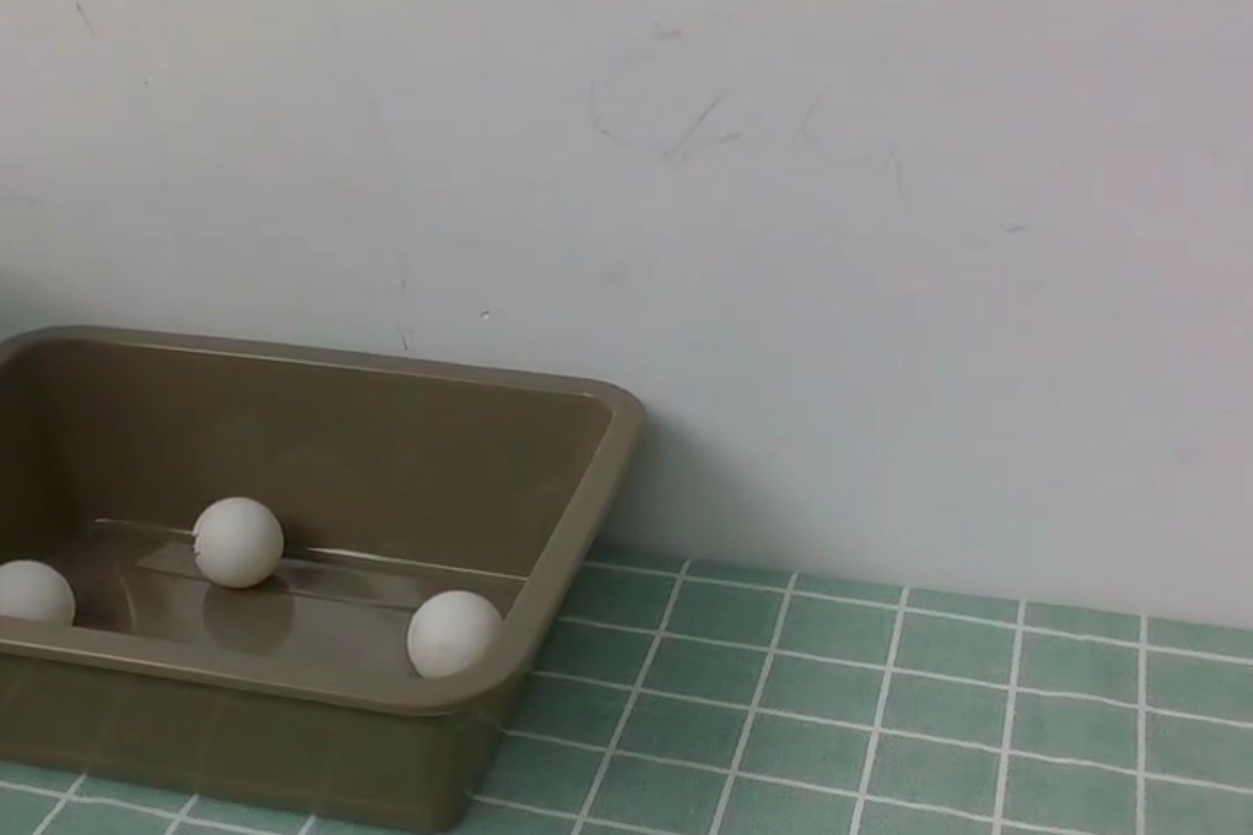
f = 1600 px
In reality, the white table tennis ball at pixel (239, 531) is 0.039 meters wide.
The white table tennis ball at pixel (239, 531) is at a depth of 0.711 meters.
